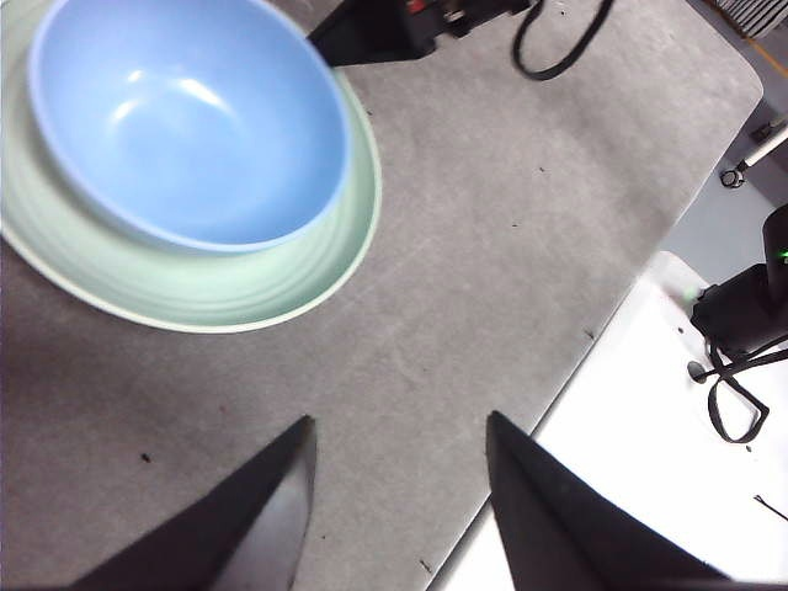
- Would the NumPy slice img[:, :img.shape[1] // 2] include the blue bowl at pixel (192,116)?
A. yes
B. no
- A
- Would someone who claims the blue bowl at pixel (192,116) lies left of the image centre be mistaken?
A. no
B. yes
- A
